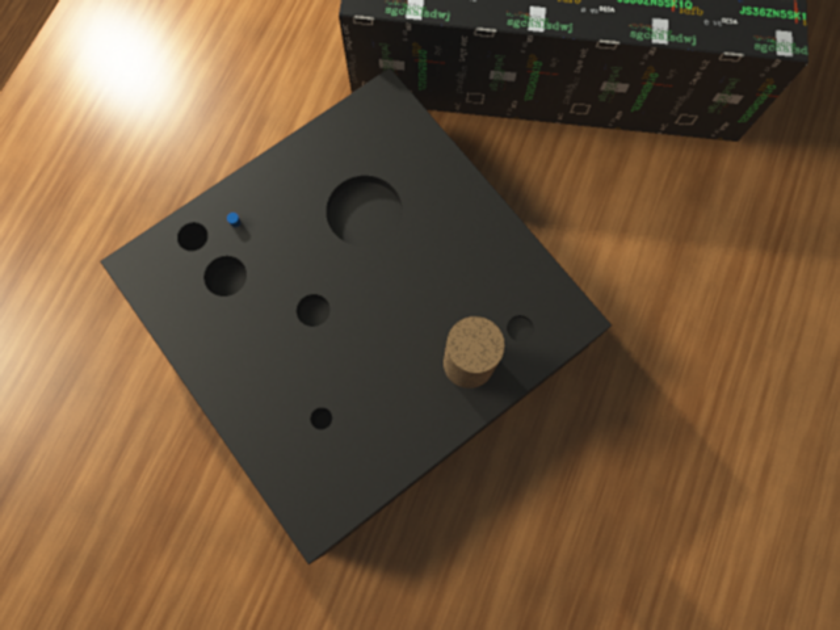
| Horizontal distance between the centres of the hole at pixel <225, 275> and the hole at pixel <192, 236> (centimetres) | 3 |
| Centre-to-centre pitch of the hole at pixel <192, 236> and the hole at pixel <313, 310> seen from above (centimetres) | 8 |
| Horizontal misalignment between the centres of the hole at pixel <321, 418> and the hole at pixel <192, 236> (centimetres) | 12 |
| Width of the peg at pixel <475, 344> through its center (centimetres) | 3 |
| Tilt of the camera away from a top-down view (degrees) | 15 |
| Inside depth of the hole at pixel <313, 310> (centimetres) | 1 |
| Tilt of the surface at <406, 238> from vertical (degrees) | 90 |
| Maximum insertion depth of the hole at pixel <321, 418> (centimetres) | 2 |
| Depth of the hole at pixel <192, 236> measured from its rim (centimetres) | 2 |
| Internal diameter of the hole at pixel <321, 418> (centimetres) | 1 |
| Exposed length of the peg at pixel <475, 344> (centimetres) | 5 |
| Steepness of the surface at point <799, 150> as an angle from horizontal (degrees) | 0 |
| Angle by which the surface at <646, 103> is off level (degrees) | 90 |
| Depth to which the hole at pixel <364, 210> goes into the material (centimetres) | 1 |
